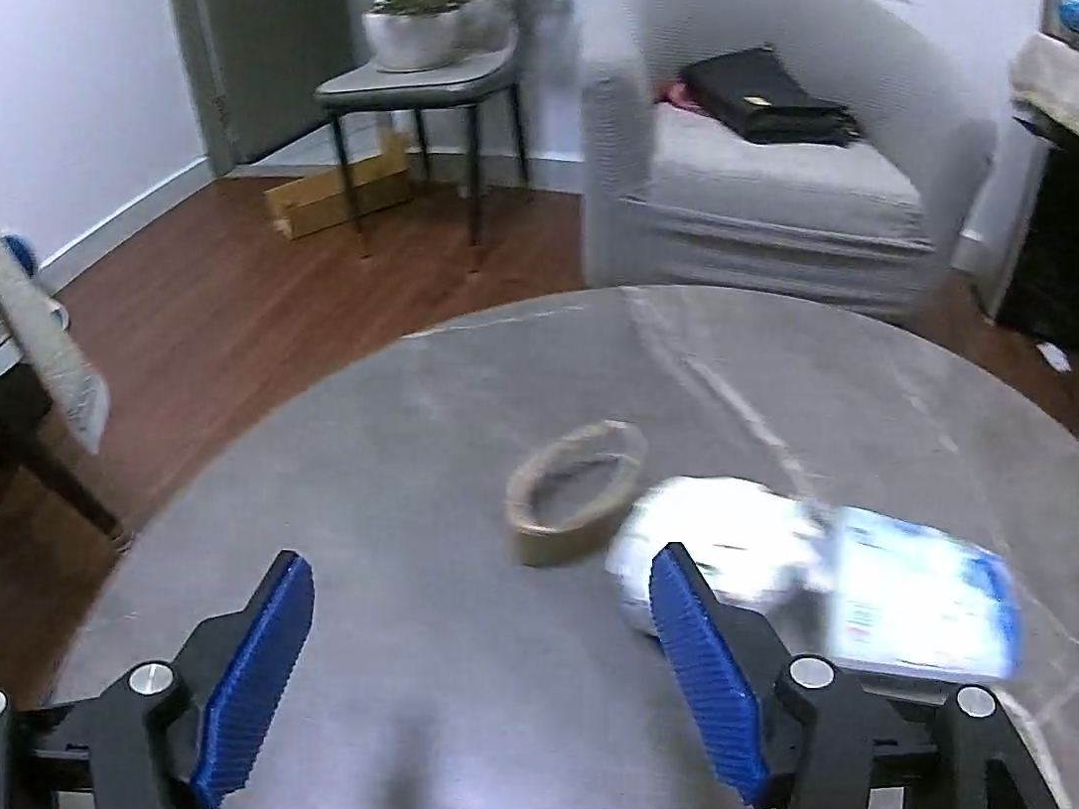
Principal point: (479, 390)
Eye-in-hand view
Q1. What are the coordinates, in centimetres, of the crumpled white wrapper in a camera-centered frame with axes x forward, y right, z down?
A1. (15.4, 6.5, 3.9)

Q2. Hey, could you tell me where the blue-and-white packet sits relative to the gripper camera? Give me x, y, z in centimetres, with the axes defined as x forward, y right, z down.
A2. (14.4, 13.8, 6.4)

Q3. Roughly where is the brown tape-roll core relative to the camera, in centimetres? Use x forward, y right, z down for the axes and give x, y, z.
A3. (22.3, 3.5, 3.7)

